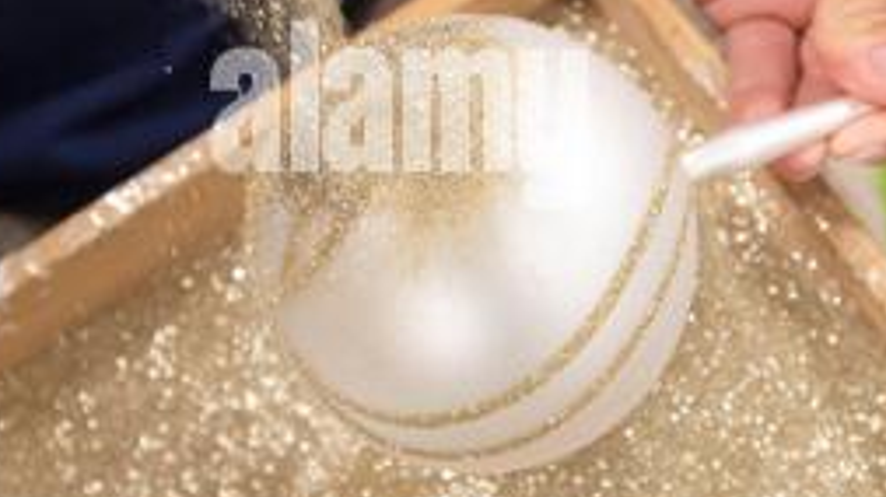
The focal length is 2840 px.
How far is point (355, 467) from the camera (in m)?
0.69
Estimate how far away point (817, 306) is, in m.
0.69
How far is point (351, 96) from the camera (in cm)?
57.4
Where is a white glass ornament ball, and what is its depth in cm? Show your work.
Position in the image: (506, 274)
Endpoints: (365, 432), (656, 110)
Size in pixels = √((656 − 365)² + (432 − 110)²) = 434 px
True size ≈ 9.0 cm
Depth = focal length × true size ÷ size in pixels = 2840 × 9.0 ÷ 434 = 58.9 cm
